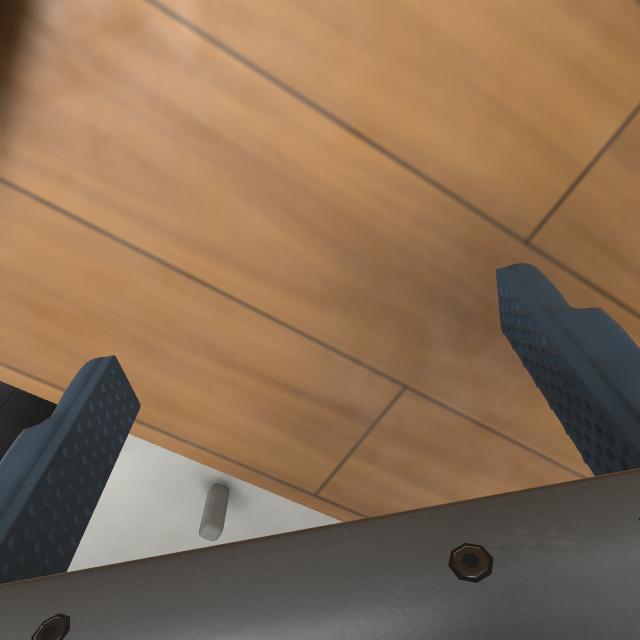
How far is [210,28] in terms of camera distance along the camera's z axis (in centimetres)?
25.4

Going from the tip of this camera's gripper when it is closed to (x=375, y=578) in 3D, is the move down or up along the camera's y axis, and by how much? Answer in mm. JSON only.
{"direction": "down", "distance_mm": 23}

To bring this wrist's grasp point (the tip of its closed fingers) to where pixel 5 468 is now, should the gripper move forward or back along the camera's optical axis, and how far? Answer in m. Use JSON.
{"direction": "back", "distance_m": 0.037}

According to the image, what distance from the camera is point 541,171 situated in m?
0.29

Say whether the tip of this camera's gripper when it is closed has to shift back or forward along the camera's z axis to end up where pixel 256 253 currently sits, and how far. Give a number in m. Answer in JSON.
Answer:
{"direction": "forward", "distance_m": 0.156}

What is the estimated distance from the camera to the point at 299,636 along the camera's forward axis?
2.19 inches

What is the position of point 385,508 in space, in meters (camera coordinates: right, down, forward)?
(0.052, 0.149, 0.416)

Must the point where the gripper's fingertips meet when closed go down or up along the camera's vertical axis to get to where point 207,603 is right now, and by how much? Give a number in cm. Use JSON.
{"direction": "down", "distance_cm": 2.7}

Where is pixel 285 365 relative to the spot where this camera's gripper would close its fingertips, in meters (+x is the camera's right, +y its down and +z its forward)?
(-0.019, 0.024, 0.195)

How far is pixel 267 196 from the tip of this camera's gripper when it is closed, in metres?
0.16

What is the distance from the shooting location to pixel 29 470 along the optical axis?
11.4 cm

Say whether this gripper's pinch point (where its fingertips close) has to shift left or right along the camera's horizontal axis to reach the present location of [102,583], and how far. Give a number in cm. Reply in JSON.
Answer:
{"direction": "left", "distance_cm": 2.4}

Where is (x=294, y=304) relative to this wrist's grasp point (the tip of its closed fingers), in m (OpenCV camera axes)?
(-0.012, -0.016, 0.173)

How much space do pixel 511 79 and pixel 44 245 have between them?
27.2 centimetres

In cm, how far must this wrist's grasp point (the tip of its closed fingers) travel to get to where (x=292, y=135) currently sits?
16.2

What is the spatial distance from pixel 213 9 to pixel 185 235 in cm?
11.6

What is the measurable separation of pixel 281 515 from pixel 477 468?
137.4cm

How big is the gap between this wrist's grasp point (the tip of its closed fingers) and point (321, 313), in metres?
0.18

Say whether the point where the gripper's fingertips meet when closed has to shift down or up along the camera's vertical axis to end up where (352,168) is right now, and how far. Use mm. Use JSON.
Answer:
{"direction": "up", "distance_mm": 89}

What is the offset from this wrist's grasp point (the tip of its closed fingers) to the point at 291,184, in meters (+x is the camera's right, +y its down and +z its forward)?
(-0.012, -0.081, 0.137)
